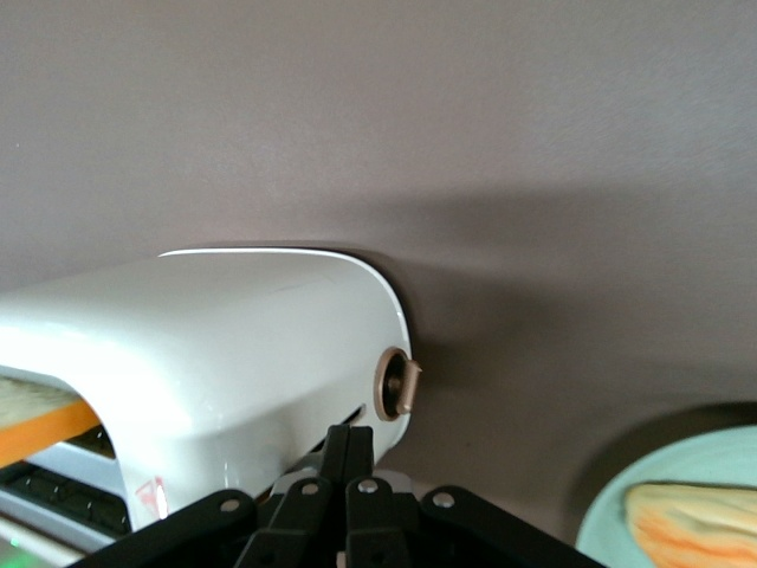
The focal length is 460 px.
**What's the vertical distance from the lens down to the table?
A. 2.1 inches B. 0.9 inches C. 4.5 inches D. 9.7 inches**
D

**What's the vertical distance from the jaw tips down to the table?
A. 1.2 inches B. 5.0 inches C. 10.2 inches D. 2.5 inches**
B

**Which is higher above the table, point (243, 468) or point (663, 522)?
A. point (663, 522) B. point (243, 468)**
B

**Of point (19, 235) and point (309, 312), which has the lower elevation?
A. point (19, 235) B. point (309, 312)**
A

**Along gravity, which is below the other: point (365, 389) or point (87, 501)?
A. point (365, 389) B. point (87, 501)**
A

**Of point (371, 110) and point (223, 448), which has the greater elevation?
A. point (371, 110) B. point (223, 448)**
B

